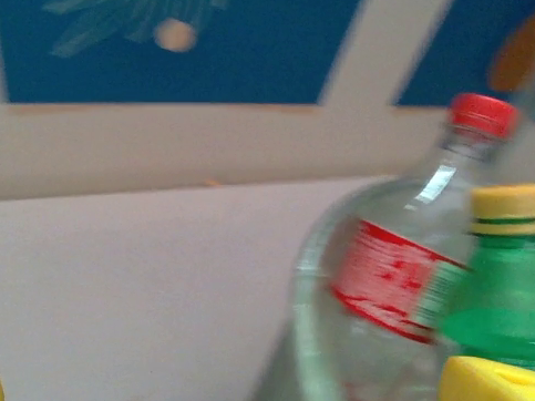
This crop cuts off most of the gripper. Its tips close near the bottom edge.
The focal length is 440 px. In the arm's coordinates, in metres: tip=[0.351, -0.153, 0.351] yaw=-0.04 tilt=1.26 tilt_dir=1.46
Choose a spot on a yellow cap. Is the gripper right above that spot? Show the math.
Yellow cap: at (524, 204)
Going straight down, the gripper lands: below the image
Gap right in the image ≈ 0.125 m
Gap up in the image ≈ 0.084 m
Image right, in the arm's axes = (cos(yaw), sin(yaw)) = (cos(-0.04), sin(-0.04)) = (0.999, -0.040)
Image up, in the arm's axes = (-sin(yaw), cos(yaw)) = (0.040, 0.999)
Move = gap right · image right + gap up · image up = 0.125 · (0.999, -0.040) + 0.084 · (0.040, 0.999) = (0.128, 0.079) m
Target = tip + move = (0.351, -0.153) + (0.128, 0.079) = (0.479, -0.074) m
Length of the move = √(0.128² + 0.079²) = 0.150 m
Lined up (within 0.02 m)? 0.150 ≥ 0.02, so no
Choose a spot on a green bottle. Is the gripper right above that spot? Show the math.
Green bottle: at (504, 311)
Going straight down, the gripper lands: below the image
Gap right in the image ≈ 0.127 m
Gap up in the image ≈ 0.058 m
Image right, in the arm's axes = (cos(yaw), sin(yaw)) = (cos(-0.04), sin(-0.04)) = (0.999, -0.040)
Image up, in the arm's axes = (-sin(yaw), cos(yaw)) = (0.040, 0.999)
Move = gap right · image right + gap up · image up = 0.127 · (0.999, -0.040) + 0.058 · (0.040, 0.999) = (0.129, 0.053) m
Target = tip + move = (0.351, -0.153) + (0.129, 0.053) = (0.480, -0.100) m
Length of the move = √(0.129² + 0.053²) = 0.139 m
Lined up (within 0.02 m)? 0.139 ≥ 0.02, so no
